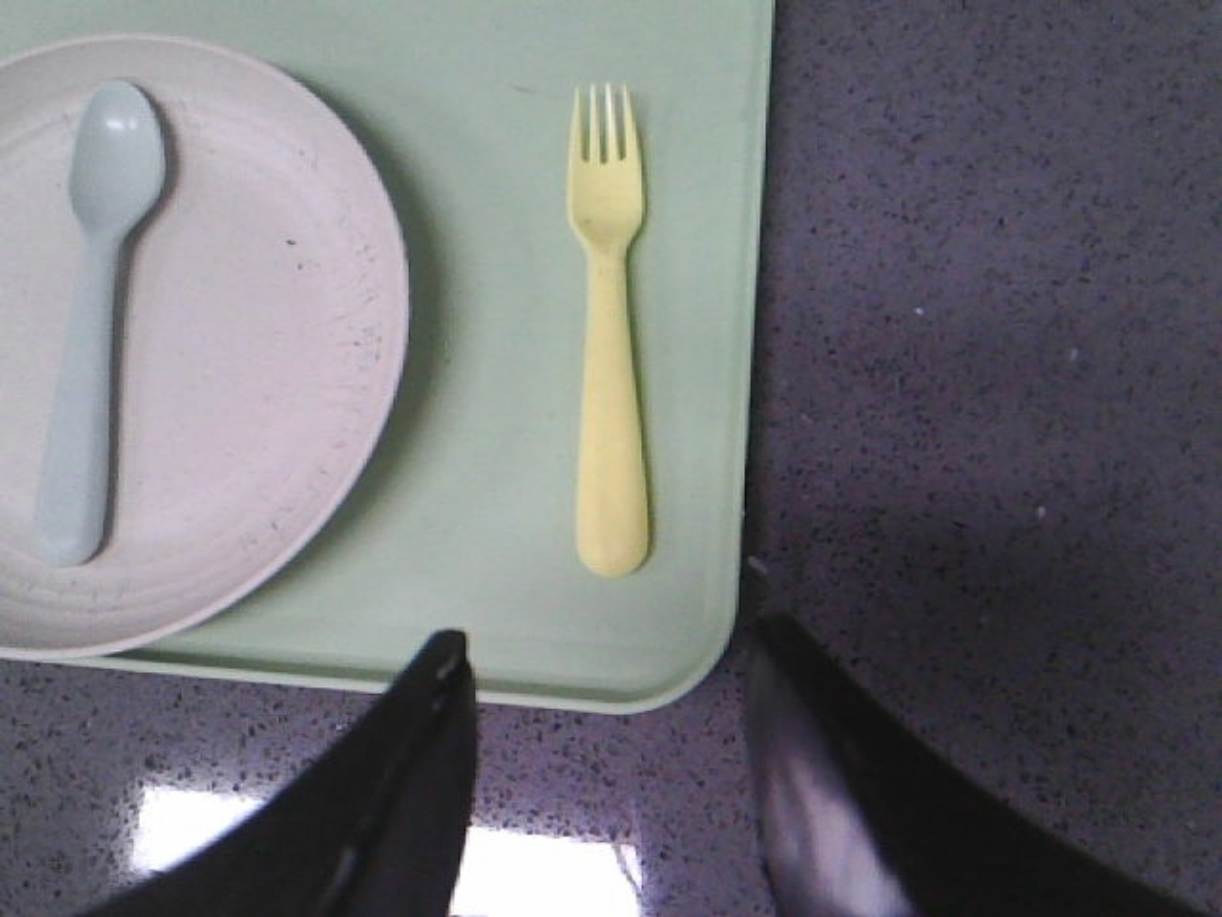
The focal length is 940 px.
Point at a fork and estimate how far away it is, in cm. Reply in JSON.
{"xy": [604, 148], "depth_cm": 32.0}
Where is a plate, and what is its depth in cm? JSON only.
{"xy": [264, 314], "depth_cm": 31.2}
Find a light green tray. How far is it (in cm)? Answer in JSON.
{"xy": [451, 535], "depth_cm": 29.5}
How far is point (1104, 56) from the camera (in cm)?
31.8
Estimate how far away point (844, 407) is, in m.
0.30
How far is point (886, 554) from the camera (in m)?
0.29
